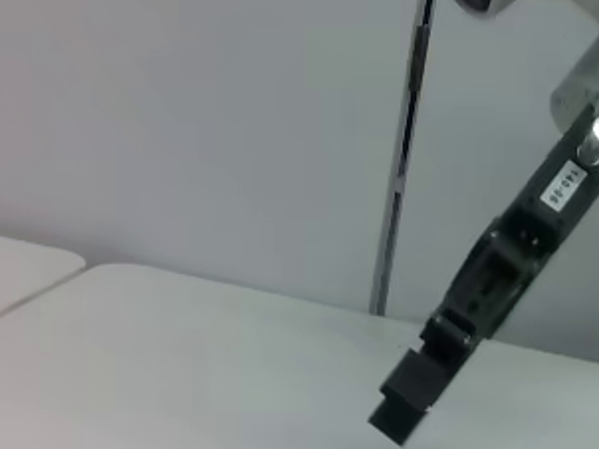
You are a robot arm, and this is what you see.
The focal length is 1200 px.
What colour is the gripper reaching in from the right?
The gripper is black.
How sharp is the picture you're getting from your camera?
The picture is rather soft and slightly blurry.
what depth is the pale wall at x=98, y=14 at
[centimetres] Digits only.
83.6
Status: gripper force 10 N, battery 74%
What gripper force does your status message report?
10 N
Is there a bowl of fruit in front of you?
No, there is no bowl of fruit in view.
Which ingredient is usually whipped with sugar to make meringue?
Egg whites
